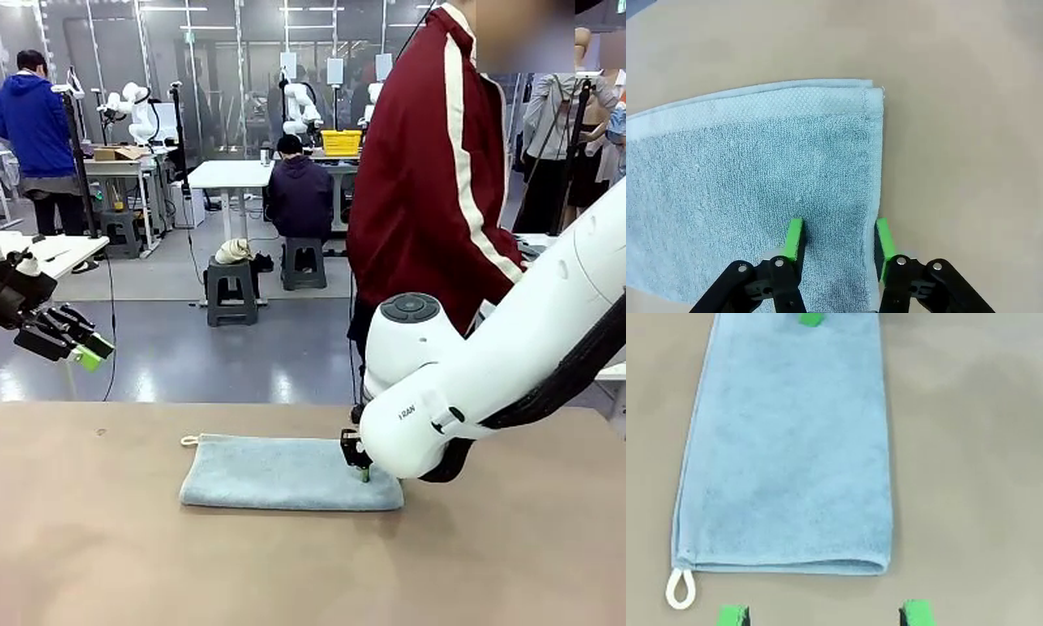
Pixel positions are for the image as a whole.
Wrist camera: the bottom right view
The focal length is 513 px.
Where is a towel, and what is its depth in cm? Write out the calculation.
Location: (792, 429)
Endpoints: (687, 442), (889, 451)
Size in pixels = √((889 - 687)² + (451 - 442)²) = 202 px
Actual size ≈ 17.9 cm
Depth = focal length · actual size / size in pixels = 513 · 17.9 / 202 = 45.5 cm
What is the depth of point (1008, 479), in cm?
45.9
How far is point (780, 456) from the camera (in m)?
0.442
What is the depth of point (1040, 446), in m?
0.486
